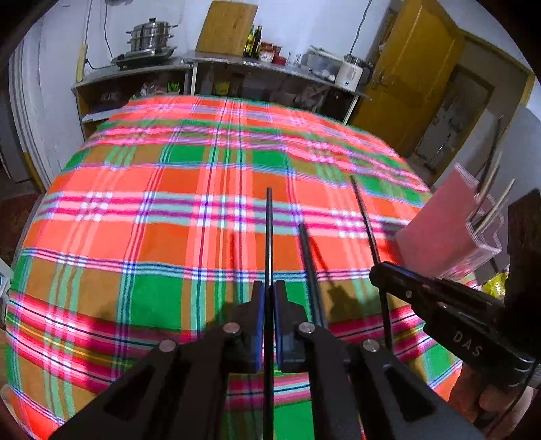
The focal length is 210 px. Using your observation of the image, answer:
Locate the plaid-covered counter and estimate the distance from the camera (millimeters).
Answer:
(152, 217), 180 millimeters

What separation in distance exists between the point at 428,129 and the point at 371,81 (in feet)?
7.845

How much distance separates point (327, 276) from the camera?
195 millimetres

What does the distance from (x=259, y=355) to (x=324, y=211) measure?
0.202 metres

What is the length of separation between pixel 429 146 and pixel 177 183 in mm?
3984

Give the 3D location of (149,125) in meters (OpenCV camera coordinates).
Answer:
(-0.198, -0.181, 0.277)

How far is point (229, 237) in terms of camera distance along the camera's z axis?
7.57 inches

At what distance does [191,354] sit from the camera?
0.065 meters

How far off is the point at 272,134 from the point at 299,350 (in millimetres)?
329

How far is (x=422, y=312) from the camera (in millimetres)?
88

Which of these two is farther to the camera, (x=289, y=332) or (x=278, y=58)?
(x=278, y=58)

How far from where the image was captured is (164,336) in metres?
0.128

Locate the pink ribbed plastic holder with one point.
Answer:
(450, 234)

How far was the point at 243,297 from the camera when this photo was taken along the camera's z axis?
0.164 metres

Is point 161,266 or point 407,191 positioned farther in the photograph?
point 407,191

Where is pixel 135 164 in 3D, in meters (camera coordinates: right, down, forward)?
(-0.166, -0.086, 0.214)

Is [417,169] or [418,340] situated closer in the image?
[418,340]

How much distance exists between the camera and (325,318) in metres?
0.168

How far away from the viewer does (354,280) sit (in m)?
0.199
